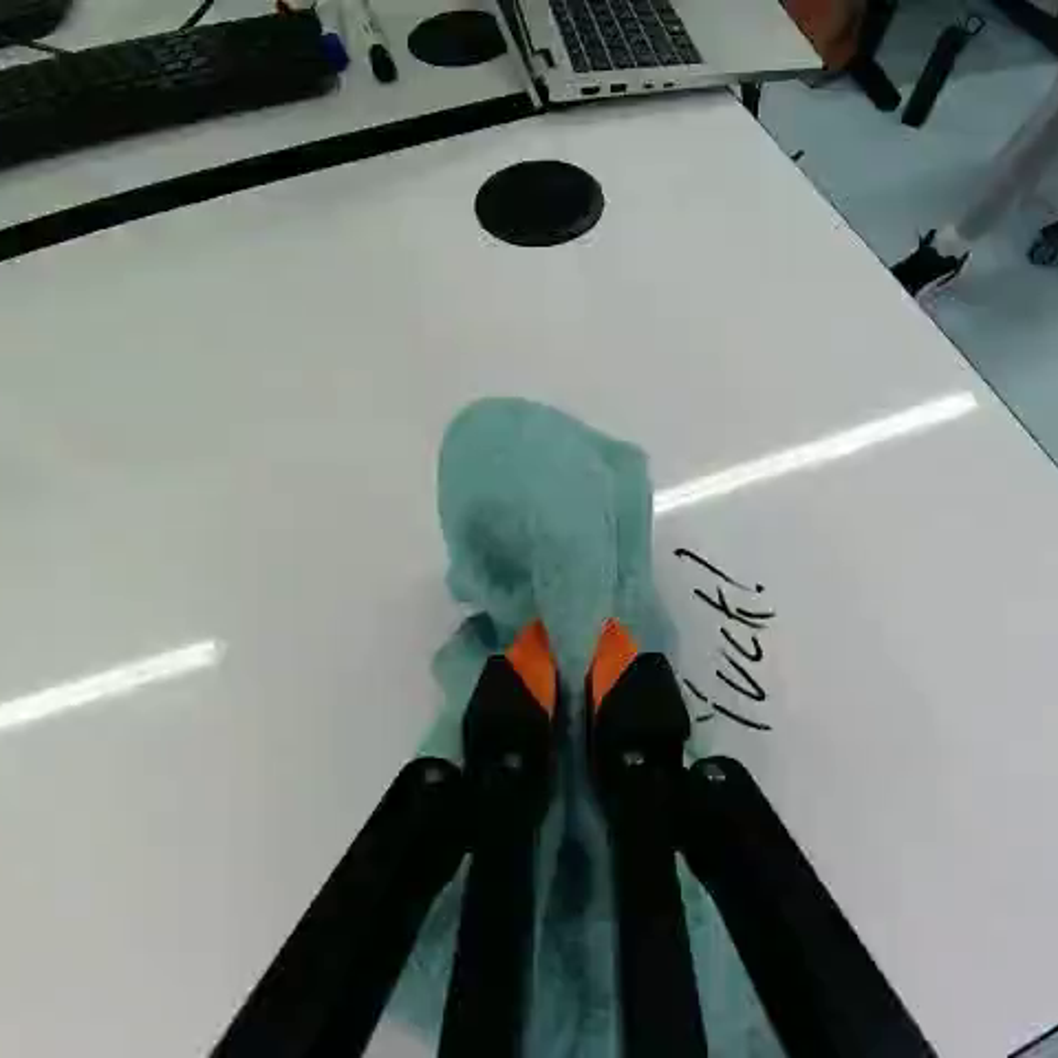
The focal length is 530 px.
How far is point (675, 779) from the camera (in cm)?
11.7
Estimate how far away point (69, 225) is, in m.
0.36
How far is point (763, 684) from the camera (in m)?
0.24
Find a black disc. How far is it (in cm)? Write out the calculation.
Pixel: (538, 201)
Edge pixels: (474, 204), (605, 204)
Apparent size = 605 - 474 = 131 px
True size ≈ 9.1 cm
Distance = focal length · true size / apparent size = 530 · 9.1 / 131 = 36.8 cm
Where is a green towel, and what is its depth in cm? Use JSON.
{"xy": [543, 494], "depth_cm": 15.1}
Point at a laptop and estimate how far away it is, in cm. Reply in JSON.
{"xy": [629, 42], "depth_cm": 41.3}
